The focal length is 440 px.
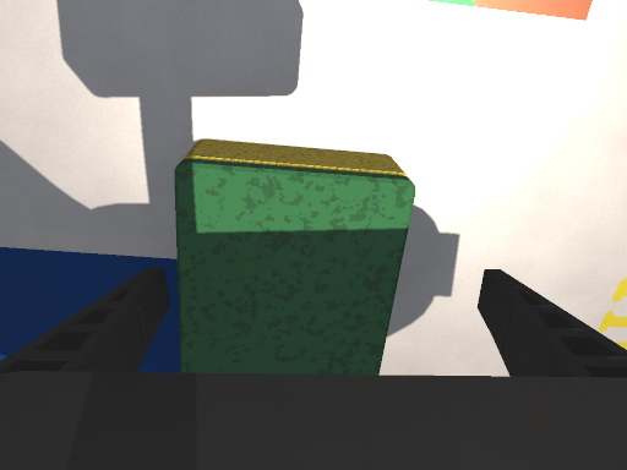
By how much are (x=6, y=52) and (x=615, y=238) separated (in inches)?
8.52

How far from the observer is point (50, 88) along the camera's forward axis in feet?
0.447

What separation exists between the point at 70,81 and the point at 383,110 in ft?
0.322

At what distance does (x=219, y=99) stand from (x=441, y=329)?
123 mm

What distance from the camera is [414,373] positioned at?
0.191 meters

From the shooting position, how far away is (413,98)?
143 millimetres

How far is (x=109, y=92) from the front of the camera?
138mm

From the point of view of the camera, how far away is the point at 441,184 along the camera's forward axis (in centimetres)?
15.6

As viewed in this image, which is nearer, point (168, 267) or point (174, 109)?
point (174, 109)

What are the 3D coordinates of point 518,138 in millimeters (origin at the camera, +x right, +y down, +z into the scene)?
(70, -33, 150)

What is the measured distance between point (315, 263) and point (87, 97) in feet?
0.288

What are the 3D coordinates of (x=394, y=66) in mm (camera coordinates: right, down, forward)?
(26, -53, 139)

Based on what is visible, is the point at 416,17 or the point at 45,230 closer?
the point at 416,17

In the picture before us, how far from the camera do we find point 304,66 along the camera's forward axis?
13.7 centimetres

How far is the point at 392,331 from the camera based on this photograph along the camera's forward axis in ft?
0.594

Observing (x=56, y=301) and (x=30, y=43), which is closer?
(x=30, y=43)

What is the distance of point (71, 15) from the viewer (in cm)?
12.8

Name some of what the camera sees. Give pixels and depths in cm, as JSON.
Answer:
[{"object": "sponge", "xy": [287, 257], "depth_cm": 12.9}]
